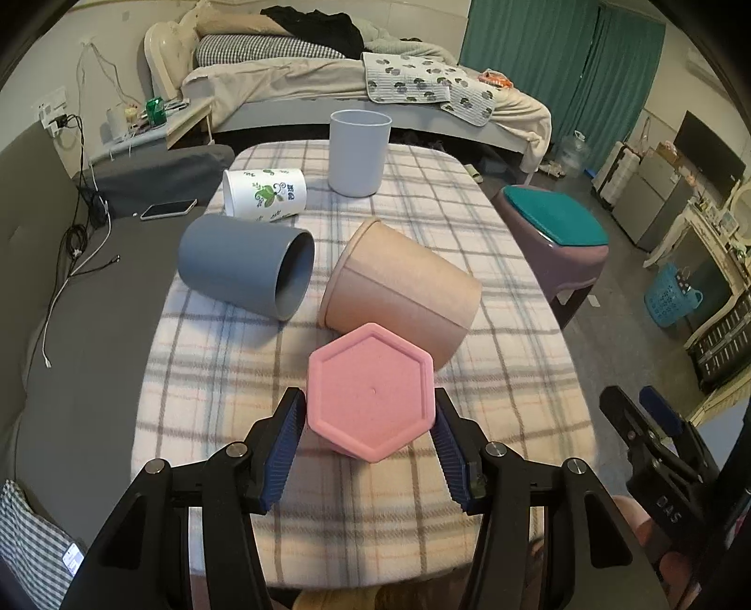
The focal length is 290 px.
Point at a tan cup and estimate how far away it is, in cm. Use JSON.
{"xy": [387, 280], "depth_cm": 16.5}
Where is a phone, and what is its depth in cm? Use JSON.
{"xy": [176, 208], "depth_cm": 60.2}
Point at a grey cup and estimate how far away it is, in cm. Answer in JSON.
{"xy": [256, 268], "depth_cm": 18.0}
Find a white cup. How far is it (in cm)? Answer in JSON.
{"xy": [358, 136], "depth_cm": 26.9}
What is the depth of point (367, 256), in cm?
16.6
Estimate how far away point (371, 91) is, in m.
1.009
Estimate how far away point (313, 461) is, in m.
0.172
